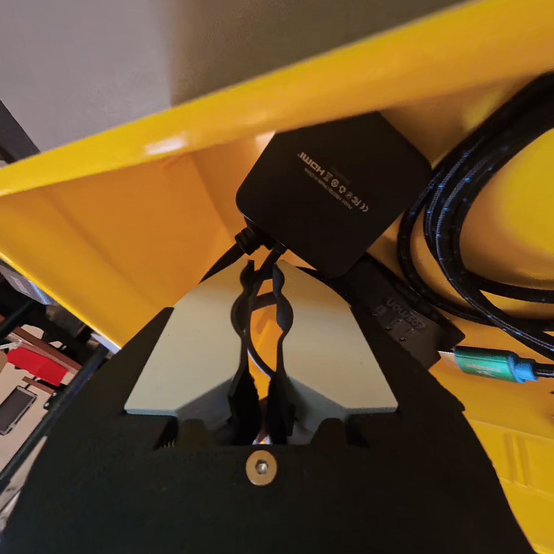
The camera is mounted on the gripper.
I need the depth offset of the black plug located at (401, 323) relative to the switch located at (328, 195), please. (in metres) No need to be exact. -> Seen from the camera, the black plug located at (401, 323) lies further off than the switch located at (328, 195) by about 0.04 metres.
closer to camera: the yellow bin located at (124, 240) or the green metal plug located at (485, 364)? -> Of the green metal plug located at (485, 364) and the yellow bin located at (124, 240), the one nearer the lens is the yellow bin.
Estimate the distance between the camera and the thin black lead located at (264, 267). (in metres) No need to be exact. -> From the lens, the thin black lead located at (264, 267) is about 0.13 metres away.
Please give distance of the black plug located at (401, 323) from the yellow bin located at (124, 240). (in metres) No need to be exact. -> The direct distance between the black plug located at (401, 323) and the yellow bin located at (124, 240) works out to 0.15 metres.
